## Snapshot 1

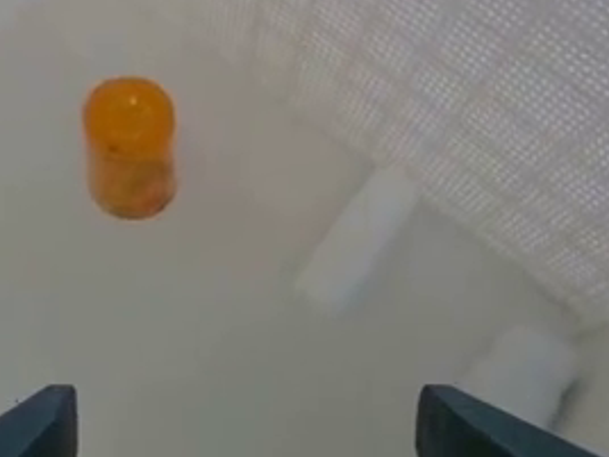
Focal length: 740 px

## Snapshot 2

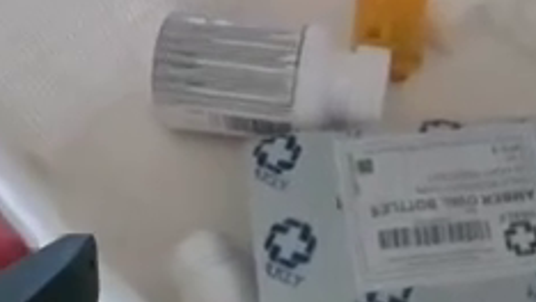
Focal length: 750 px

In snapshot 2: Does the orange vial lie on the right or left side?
right
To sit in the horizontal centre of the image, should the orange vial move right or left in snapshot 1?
right
